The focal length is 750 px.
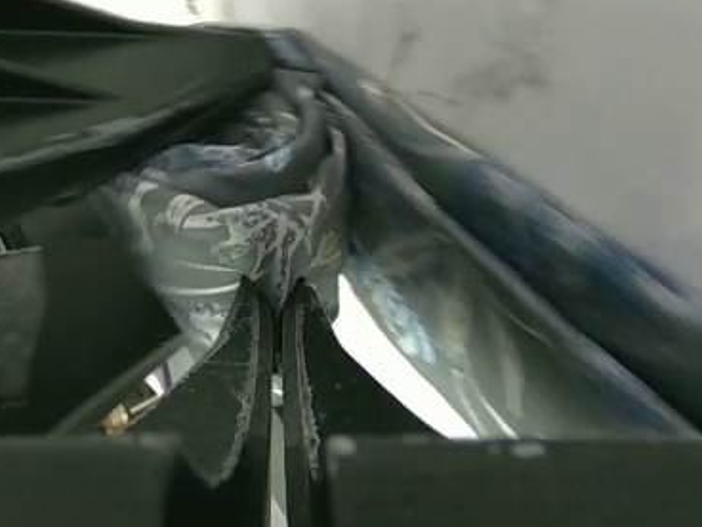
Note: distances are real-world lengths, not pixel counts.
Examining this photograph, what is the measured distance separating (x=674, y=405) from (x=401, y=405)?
0.127 ft

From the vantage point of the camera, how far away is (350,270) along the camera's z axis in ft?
0.543

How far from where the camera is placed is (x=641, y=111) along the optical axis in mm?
88

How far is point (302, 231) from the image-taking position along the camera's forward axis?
0.422 feet

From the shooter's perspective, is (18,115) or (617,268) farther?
(18,115)

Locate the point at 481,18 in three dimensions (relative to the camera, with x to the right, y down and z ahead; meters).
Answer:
(0.018, -0.035, 0.104)

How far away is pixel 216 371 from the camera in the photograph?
3.90 inches

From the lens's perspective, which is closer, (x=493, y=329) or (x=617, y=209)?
(x=617, y=209)

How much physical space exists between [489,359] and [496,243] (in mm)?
25

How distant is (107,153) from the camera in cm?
12.6

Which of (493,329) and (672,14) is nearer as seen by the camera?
(672,14)

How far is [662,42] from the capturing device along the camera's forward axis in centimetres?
8.1

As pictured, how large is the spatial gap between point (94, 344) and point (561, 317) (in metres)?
0.114

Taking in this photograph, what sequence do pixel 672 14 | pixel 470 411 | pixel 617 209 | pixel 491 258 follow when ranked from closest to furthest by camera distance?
pixel 672 14
pixel 617 209
pixel 491 258
pixel 470 411

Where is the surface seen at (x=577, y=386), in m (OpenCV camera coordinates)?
(0.033, 0.018, 0.116)

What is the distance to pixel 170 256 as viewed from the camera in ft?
0.428

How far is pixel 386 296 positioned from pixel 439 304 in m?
0.020

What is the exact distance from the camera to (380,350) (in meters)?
0.190

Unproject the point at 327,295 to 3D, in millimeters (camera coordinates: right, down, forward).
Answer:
(-5, 6, 151)

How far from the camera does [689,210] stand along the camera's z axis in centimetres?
9.0

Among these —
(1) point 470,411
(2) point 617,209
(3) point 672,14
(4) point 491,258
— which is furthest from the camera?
(1) point 470,411

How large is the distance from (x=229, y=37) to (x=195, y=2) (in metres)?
0.061

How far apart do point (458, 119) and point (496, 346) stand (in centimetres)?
3.9
